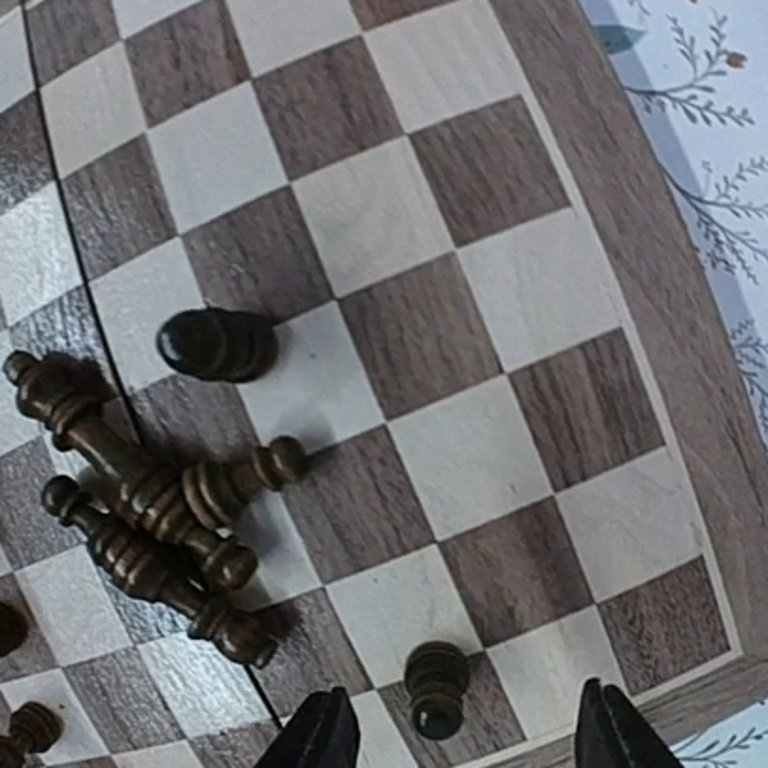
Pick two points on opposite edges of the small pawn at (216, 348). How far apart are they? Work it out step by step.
Actual size ≈ 1.4 cm
Edges: (214, 380), (219, 309)
Apparent size = √((219 - 214)² + (380 - 309)²) = 71 px
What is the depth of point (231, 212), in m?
0.14
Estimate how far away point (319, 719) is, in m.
0.08
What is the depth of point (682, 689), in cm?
15.2
